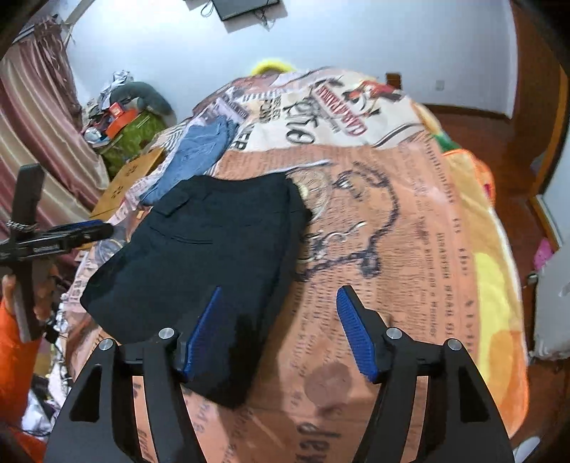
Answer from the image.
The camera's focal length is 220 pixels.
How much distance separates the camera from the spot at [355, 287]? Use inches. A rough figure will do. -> 7 in
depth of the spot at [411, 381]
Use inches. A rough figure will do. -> 2 in
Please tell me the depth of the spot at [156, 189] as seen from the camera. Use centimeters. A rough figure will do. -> 50 cm
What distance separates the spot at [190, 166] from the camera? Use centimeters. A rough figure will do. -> 52 cm
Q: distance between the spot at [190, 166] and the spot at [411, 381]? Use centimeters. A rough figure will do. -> 59 cm
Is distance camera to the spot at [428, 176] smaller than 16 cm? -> no
